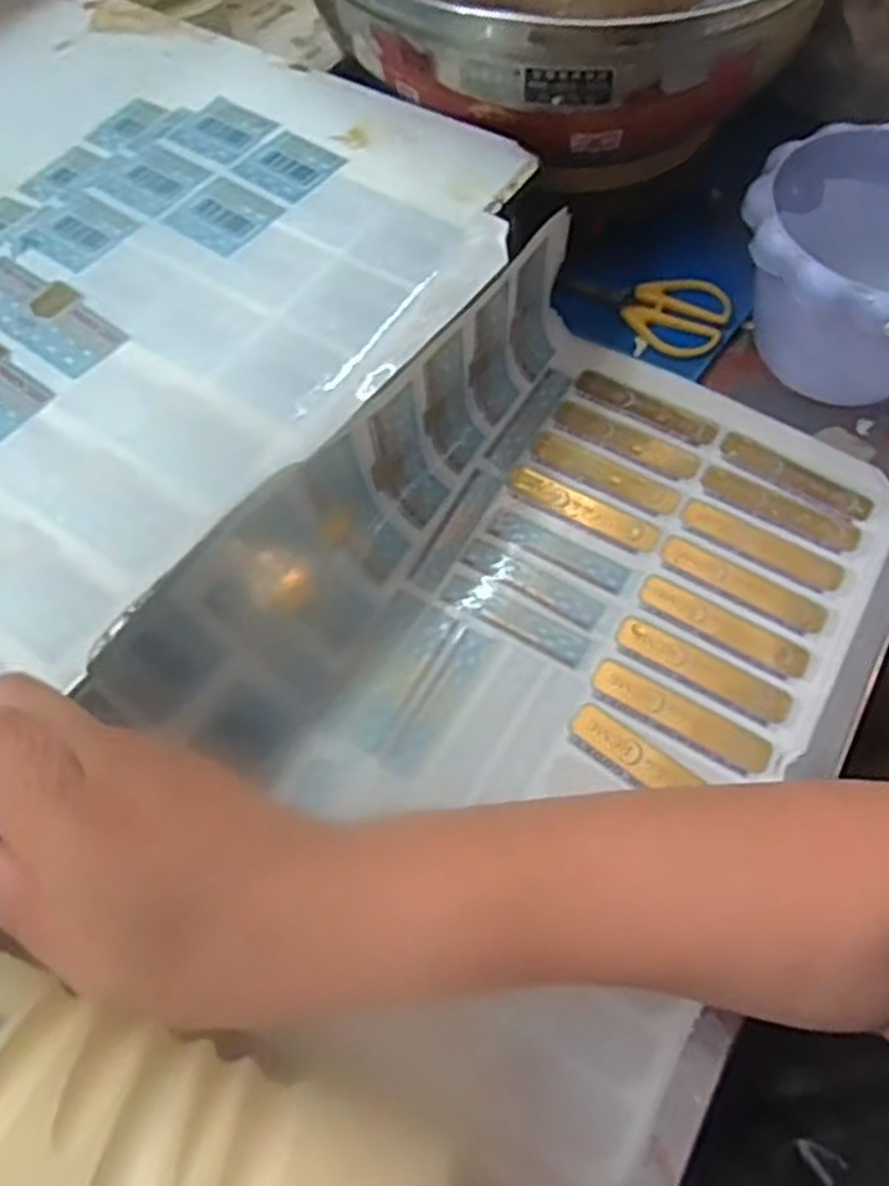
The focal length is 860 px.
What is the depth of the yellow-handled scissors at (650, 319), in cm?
56.3
